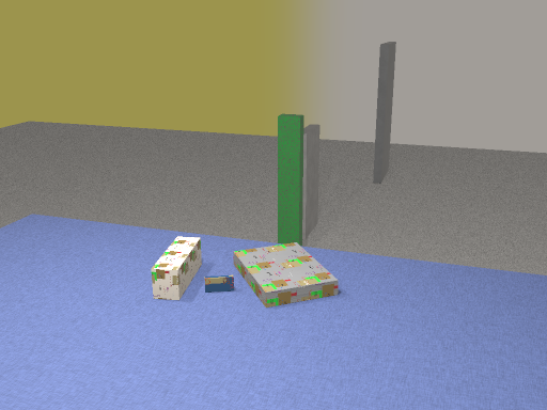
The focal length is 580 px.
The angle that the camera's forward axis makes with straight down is 72 degrees.
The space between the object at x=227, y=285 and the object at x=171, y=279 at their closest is 4 cm.
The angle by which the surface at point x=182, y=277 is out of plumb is 1 degree.
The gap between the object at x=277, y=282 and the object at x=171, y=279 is 7 cm.
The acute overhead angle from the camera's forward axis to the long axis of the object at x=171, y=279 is 8 degrees.
